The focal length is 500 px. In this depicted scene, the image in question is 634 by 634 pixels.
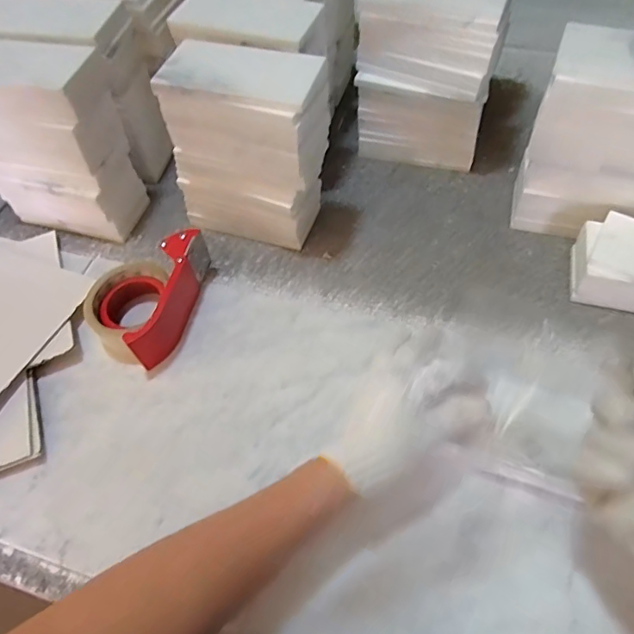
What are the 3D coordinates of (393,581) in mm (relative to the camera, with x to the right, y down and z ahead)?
(61, 210, 395)

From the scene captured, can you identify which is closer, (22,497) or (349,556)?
(349,556)

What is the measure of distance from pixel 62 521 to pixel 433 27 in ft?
2.02

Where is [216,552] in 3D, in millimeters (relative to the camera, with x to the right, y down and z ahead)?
(-64, 151, 318)

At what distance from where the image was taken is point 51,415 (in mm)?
488

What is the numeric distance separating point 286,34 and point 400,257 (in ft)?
0.89

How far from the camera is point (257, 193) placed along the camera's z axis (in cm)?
53.4

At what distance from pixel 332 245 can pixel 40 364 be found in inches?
13.65

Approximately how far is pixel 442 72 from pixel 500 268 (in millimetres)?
234

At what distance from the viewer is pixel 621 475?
292mm

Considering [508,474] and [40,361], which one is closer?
[508,474]

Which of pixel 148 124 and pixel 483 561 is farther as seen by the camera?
pixel 148 124

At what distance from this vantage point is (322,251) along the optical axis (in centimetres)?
60.3

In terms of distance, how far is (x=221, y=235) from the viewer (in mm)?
628

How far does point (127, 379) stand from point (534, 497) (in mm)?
401

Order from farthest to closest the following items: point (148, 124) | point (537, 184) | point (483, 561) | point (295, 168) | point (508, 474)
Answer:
point (148, 124)
point (537, 184)
point (295, 168)
point (508, 474)
point (483, 561)

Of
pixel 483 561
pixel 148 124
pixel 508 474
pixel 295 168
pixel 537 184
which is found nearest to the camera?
pixel 483 561

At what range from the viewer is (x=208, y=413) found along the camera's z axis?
0.48 metres

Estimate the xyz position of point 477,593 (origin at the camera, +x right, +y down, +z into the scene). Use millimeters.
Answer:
(124, 213, 384)

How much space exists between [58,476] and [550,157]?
0.58 m

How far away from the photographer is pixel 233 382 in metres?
0.50

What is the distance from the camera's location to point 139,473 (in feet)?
1.49

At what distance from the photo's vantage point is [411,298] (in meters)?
0.56
